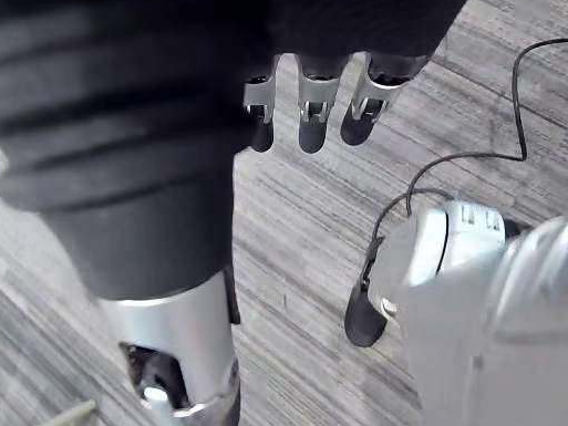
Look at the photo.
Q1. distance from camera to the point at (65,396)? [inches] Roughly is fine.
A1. Maybe 28 inches.

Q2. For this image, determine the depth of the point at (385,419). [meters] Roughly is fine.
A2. 0.55 meters from the camera.

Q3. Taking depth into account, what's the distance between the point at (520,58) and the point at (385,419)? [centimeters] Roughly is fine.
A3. Approximately 61 centimeters.

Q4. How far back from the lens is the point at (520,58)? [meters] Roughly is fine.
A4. 0.55 meters, roughly.

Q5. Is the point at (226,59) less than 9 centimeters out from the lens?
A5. yes

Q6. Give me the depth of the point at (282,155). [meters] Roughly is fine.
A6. Approximately 0.63 meters.

